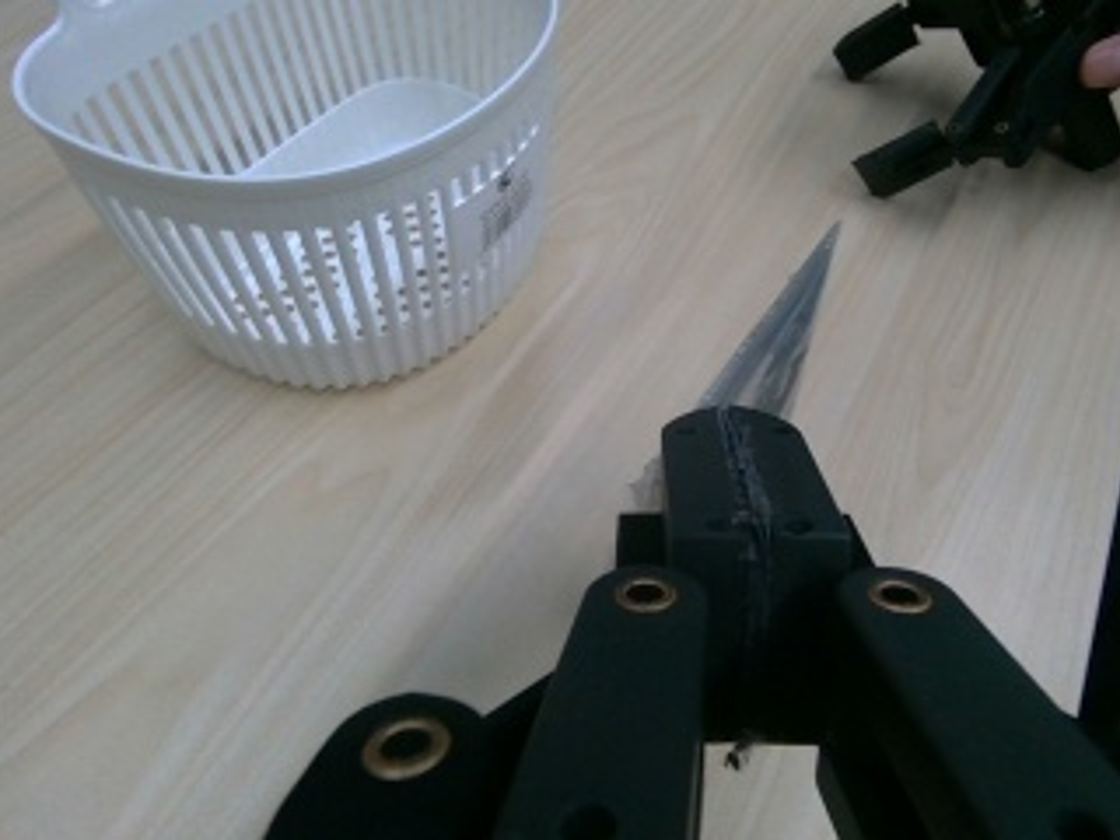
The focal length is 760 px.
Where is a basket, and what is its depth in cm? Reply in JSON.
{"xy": [299, 141], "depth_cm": 29.8}
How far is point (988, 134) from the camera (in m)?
0.321
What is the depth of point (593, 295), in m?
0.312
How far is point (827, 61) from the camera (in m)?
0.429
